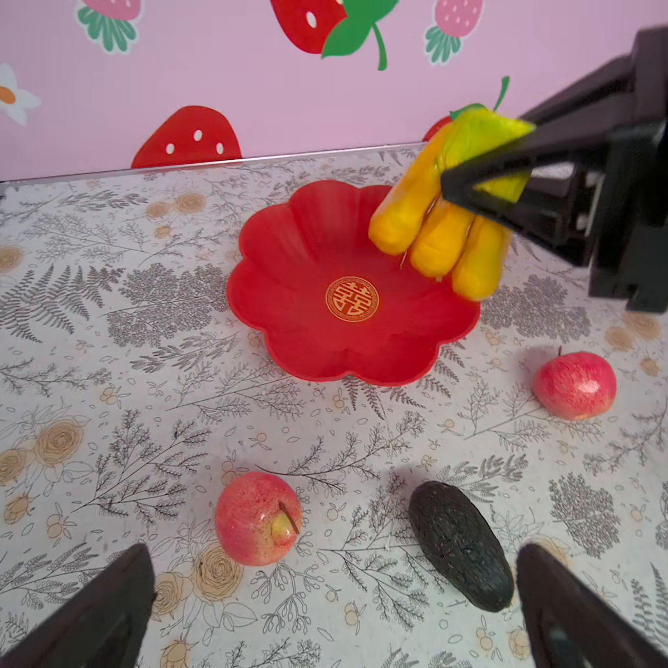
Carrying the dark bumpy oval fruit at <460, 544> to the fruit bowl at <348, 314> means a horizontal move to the left in the frame.
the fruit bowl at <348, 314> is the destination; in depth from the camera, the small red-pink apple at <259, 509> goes farther
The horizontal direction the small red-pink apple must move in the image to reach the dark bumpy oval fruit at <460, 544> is right.
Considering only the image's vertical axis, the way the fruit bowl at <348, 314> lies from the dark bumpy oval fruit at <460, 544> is up.
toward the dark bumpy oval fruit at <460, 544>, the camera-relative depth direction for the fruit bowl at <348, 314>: closer
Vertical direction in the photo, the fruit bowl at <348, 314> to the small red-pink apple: down.
